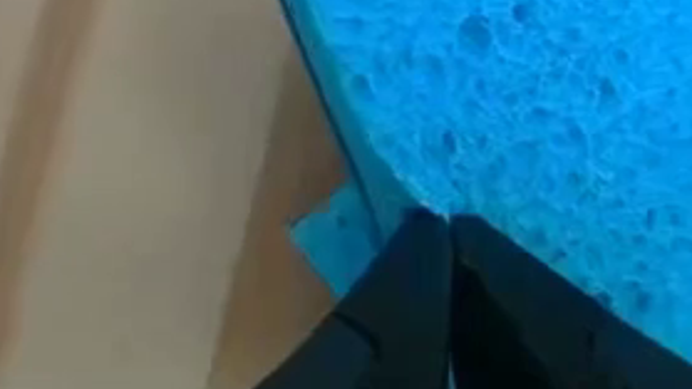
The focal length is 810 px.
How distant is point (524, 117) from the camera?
11.1 cm

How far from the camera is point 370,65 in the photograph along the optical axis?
107 millimetres

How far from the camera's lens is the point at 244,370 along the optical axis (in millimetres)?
160

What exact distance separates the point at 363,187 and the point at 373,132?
1.1 cm

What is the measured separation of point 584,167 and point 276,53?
69 millimetres

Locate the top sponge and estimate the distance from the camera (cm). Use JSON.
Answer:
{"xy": [571, 83], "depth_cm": 11.3}

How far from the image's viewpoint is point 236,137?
0.157 m

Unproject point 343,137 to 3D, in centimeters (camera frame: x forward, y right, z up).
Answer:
(11.2, 0.0, 0.8)

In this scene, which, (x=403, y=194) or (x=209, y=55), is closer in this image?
(x=403, y=194)

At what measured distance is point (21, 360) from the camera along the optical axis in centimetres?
15.1

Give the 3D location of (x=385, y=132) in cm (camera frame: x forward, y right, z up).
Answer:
(10.7, 0.5, 0.8)

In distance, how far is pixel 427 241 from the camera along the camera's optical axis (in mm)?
95

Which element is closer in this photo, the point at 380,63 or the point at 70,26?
the point at 380,63

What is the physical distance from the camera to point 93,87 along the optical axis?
15.0 cm

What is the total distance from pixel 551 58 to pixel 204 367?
9.0 centimetres

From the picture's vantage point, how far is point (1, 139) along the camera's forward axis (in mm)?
147
